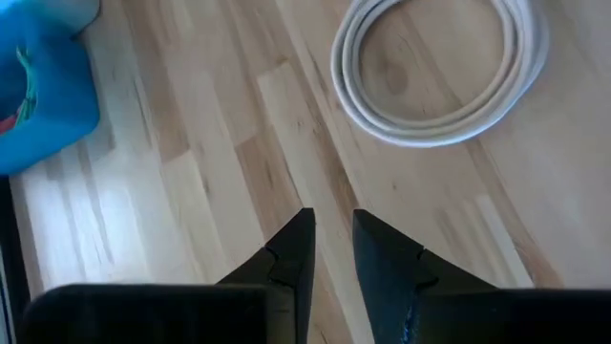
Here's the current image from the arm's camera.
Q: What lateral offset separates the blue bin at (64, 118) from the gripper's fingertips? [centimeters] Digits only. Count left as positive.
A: 26.1
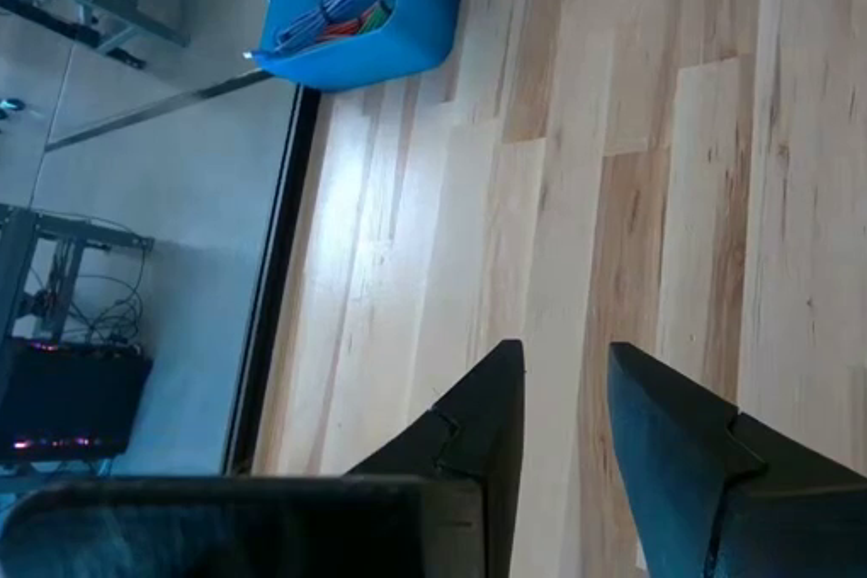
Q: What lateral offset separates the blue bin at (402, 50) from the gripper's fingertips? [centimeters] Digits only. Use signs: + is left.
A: 9.6
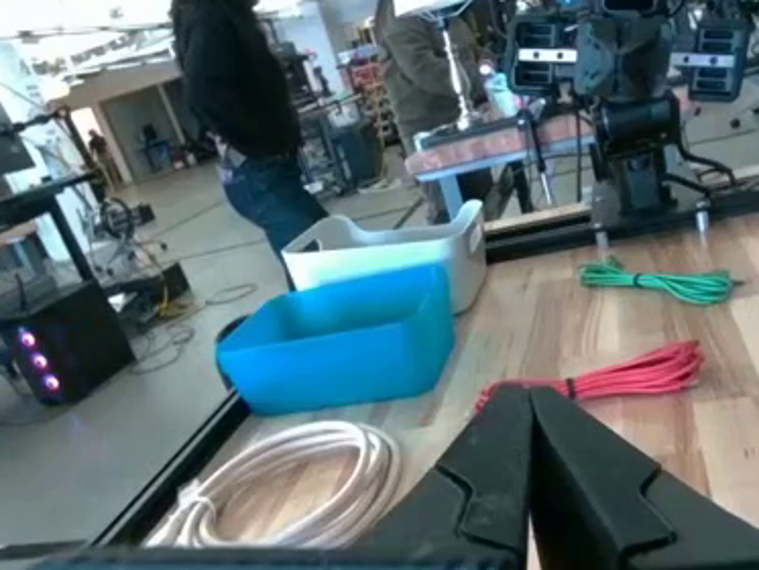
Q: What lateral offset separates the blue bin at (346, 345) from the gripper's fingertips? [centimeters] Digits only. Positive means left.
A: 10.8
